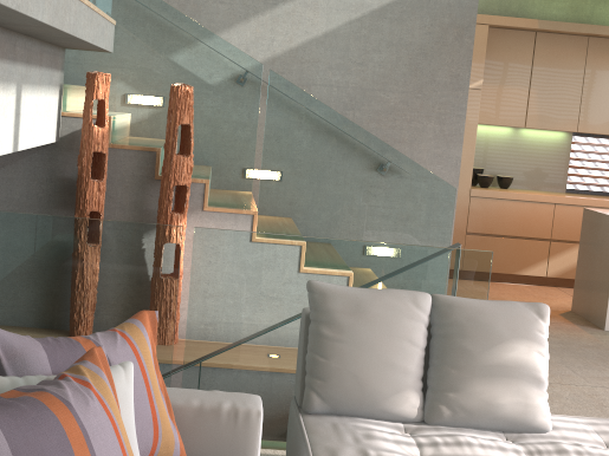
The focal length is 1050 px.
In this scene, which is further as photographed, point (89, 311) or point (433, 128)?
point (433, 128)

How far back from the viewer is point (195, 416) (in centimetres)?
331

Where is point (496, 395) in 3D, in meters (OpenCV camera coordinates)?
(0.72, 0.63, 3.96)

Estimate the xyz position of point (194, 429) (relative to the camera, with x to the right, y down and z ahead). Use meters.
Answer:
(-0.35, 0.64, 3.31)

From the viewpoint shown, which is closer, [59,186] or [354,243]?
[354,243]

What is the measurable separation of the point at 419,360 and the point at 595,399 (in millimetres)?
2557

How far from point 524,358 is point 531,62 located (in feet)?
22.5

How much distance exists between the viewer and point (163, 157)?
662 cm

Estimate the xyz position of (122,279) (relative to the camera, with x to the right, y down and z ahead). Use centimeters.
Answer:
(-80, 23, 457)

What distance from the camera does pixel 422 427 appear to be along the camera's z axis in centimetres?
397

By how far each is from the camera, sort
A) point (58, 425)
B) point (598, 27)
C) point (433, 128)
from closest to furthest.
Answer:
1. point (58, 425)
2. point (433, 128)
3. point (598, 27)

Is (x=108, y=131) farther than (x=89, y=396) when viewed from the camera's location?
Yes

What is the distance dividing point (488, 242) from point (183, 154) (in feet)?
15.3

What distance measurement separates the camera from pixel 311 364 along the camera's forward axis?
395cm

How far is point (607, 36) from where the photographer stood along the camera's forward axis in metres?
10.3

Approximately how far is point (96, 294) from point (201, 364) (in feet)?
1.84

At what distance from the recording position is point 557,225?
10.4 meters

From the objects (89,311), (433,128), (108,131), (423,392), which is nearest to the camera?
(423,392)

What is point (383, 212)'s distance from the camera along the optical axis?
6.78 metres

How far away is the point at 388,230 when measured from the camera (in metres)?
6.79

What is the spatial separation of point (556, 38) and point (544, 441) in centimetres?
713

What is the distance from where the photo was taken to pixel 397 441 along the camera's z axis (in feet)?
12.2

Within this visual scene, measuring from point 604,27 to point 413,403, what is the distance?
7.13 metres
